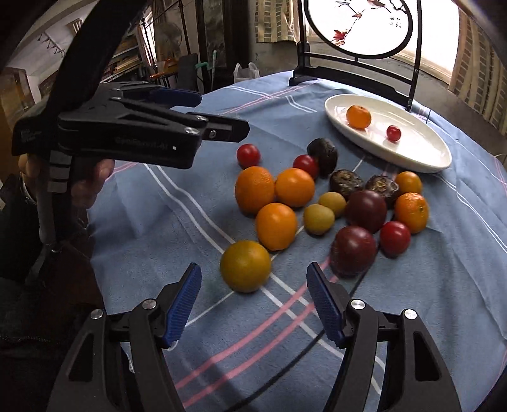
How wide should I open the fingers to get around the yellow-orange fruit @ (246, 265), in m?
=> ~0.037 meters.
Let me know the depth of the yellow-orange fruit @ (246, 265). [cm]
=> ~12.7 centimeters.
